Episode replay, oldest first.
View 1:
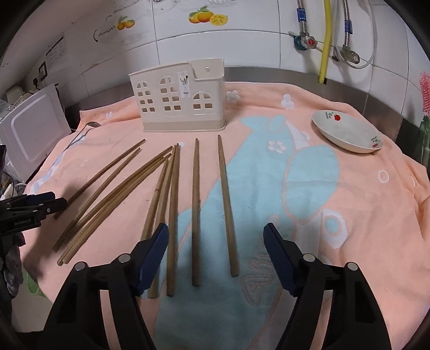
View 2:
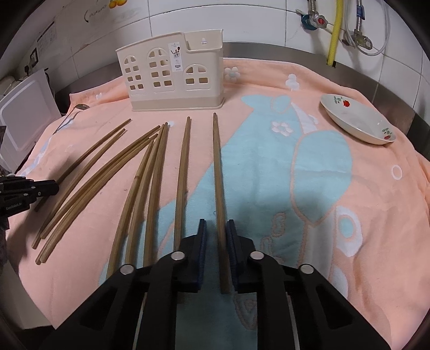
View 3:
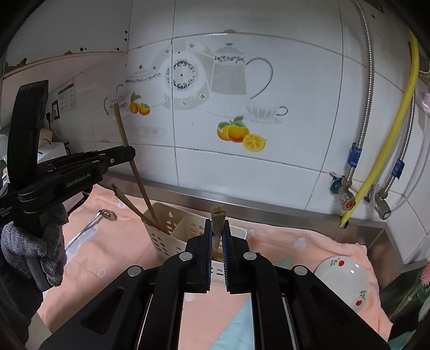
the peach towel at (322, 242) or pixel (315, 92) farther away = the peach towel at (322, 242)
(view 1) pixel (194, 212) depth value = 178 mm
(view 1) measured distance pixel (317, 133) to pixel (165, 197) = 323 mm
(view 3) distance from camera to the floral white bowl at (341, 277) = 282 mm
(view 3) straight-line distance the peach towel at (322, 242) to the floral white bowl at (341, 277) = 123 mm
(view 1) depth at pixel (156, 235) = 90 mm
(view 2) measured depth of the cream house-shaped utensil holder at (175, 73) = 219 mm
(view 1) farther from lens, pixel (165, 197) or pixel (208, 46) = pixel (208, 46)
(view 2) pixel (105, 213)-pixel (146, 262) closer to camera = pixel (146, 262)
